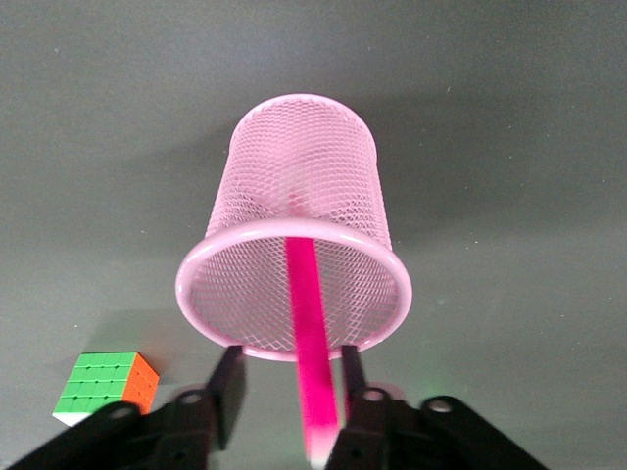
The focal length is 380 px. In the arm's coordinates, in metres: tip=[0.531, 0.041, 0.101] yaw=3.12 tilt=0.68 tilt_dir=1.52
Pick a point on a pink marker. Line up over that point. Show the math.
Pink marker: at (313, 324)
Going straight down, the gripper lands at: (295, 342)
Offset right in the picture ≈ 0.009 m
Offset up in the picture ≈ 0.036 m
Picture right, in the arm's axes = (cos(yaw), sin(yaw)) = (cos(3.12), sin(3.12)) = (-1.000, 0.022)
Picture up, in the arm's axes = (-sin(yaw), cos(yaw)) = (-0.022, -1.000)
Move = offset right × picture right + offset up × picture up = 0.009 × (-1.000, 0.022) + 0.036 × (-0.022, -1.000) = (-0.010, -0.036) m
New position = tip + move = (0.531, 0.041) + (-0.010, -0.036) = (0.521, 0.005) m
Length of the move = √((-0.010)² + (-0.036)²) = 0.037 m
Already lined up (within 0.02 m)? 0.037 ≥ 0.02, so no
